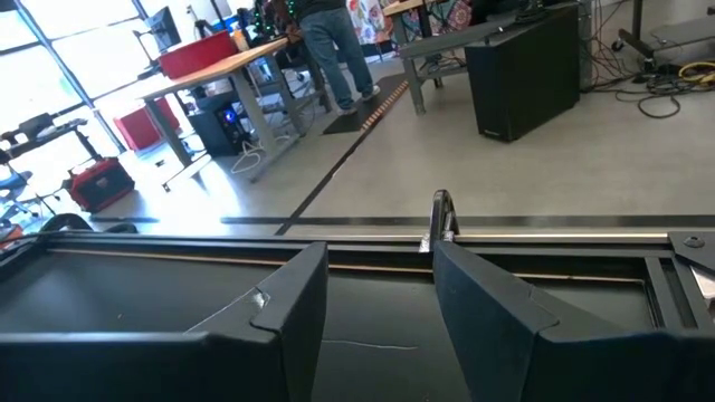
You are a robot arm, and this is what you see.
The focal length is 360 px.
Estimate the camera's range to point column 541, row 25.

roughly 189.3 cm

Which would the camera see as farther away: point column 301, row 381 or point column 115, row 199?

point column 115, row 199

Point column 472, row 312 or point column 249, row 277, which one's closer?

point column 472, row 312

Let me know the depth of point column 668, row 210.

roughly 137.1 cm

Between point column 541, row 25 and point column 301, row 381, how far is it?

roughly 227.8 cm

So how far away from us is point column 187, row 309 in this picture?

roughly 36.8 cm

